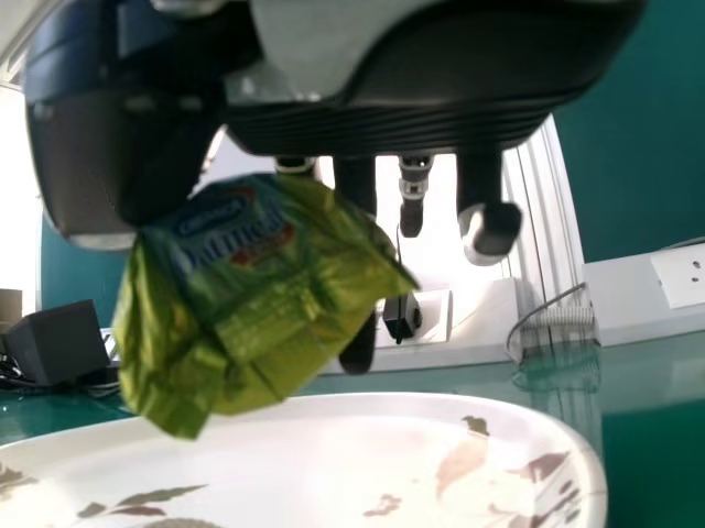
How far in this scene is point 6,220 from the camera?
1.081 meters

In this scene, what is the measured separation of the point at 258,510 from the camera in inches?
5.51

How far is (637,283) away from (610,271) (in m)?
0.041

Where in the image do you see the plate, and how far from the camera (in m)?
[318,447], 0.215 m

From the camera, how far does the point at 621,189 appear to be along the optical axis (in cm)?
49.6

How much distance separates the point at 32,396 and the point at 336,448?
56.5 centimetres

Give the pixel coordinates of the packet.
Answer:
(255,298)

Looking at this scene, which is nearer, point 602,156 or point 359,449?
point 359,449

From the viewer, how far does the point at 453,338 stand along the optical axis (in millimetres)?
486

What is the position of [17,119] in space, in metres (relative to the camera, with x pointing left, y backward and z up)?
(1.281, -1.082, 0.519)

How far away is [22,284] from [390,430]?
151.0 cm

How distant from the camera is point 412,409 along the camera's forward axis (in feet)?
0.809

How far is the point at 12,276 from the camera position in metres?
1.100

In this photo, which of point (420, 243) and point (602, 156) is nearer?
point (602, 156)

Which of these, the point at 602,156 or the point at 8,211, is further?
the point at 8,211

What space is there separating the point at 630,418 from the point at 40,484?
0.310m

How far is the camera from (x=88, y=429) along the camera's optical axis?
0.219 meters

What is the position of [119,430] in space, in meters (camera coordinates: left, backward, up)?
(0.170, -0.232, -0.111)

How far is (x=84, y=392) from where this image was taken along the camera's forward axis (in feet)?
1.647
